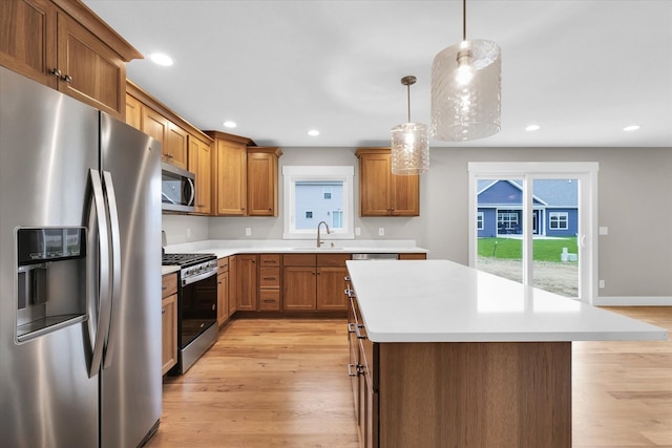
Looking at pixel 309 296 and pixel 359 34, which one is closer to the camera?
pixel 359 34

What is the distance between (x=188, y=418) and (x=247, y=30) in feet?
7.91

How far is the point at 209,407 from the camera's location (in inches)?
77.5

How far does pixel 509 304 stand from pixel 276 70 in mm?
2168

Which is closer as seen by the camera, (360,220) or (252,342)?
(252,342)

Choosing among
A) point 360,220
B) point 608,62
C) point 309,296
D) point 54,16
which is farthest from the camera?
point 360,220

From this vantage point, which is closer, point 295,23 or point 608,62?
point 295,23

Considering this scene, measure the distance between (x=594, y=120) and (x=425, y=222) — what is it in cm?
223

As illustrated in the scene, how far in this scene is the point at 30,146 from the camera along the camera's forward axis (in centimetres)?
101

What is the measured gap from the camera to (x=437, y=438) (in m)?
0.92

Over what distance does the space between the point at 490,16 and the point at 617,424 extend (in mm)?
2509

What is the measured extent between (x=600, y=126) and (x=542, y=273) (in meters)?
2.17

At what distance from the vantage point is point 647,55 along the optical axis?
2094mm

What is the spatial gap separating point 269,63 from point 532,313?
7.21 feet

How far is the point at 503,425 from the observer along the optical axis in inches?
36.2

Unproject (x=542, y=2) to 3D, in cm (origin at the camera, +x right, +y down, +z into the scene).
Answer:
(109, -117, 157)

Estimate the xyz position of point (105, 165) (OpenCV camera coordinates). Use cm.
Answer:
(-101, -26, 131)

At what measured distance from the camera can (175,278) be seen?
90.1 inches

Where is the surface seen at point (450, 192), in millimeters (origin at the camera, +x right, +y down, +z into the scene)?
(1714, -470, 4461)

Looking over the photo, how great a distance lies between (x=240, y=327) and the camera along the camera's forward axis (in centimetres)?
349

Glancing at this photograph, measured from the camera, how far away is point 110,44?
1644mm

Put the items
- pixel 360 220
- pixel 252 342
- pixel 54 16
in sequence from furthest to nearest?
pixel 360 220 → pixel 252 342 → pixel 54 16

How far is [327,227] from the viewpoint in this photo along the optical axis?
4332mm
